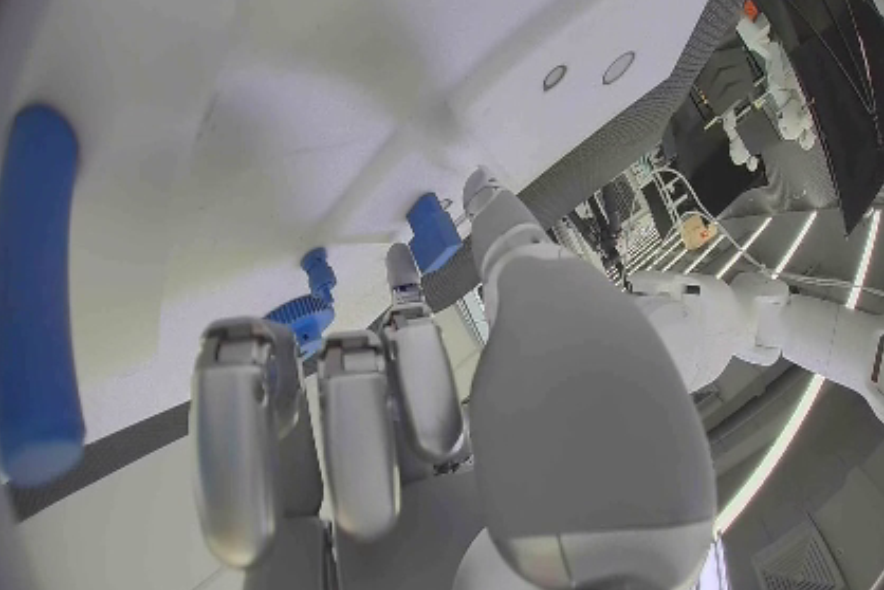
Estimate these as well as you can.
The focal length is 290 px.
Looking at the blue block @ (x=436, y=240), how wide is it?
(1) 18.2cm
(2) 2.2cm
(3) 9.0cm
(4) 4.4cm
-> (2) 2.2cm
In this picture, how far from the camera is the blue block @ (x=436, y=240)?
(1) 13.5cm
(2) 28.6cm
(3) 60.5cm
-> (1) 13.5cm
